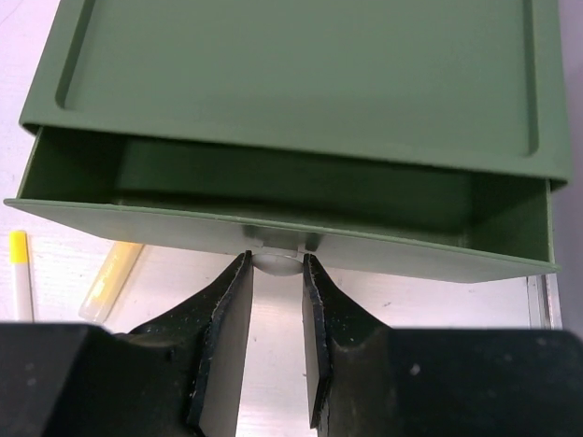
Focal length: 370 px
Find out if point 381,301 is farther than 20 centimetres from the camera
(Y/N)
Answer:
Y
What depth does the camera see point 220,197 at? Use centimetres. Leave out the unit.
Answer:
18.7
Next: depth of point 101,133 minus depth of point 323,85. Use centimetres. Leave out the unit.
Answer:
4.3
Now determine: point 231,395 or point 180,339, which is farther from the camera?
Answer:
point 231,395
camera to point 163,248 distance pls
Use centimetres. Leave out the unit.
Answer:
33.5
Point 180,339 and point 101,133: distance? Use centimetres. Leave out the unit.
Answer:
14.1
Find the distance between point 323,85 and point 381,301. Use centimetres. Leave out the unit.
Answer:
23.8
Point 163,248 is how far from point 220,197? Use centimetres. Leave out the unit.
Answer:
17.4
